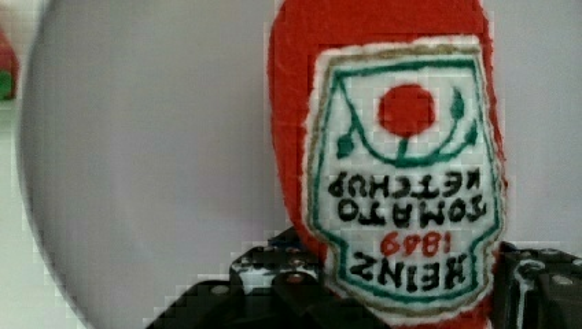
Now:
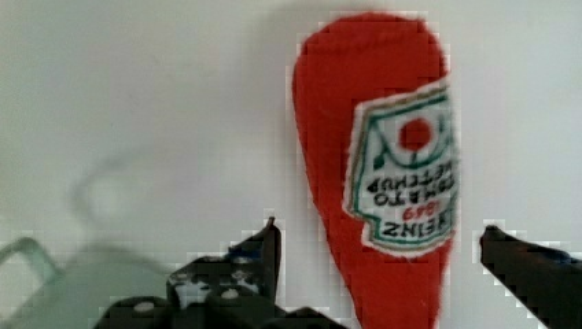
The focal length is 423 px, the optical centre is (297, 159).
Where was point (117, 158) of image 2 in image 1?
out of view
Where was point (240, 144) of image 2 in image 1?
out of view
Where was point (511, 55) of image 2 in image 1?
out of view
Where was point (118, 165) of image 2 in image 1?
out of view
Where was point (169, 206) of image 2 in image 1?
out of view
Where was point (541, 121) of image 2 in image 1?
out of view
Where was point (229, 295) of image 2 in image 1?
on the gripper
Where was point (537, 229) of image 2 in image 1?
out of view
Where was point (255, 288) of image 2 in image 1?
on the gripper
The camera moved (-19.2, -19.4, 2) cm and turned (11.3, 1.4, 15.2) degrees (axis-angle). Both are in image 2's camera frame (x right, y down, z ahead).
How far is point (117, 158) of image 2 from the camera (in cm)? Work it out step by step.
Match in image 1: out of view, so can't triangulate
Estimated depth ≈ 20.5 cm
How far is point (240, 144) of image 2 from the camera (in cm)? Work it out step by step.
Match in image 1: out of view, so can't triangulate
Estimated depth ≈ 20.9 cm
